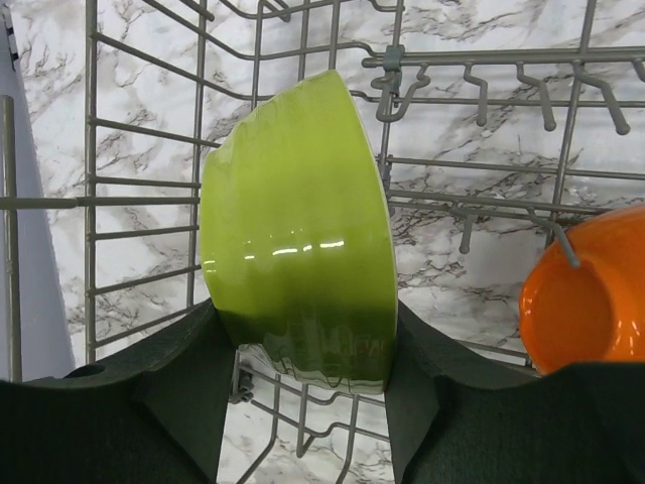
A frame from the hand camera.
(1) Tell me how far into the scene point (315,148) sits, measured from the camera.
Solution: 10.2 cm or so.
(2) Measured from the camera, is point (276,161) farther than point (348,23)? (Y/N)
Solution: N
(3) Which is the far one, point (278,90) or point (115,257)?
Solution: Point (115,257) sits farther back.
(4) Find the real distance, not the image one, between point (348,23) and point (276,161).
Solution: Estimated: 25.3 cm.
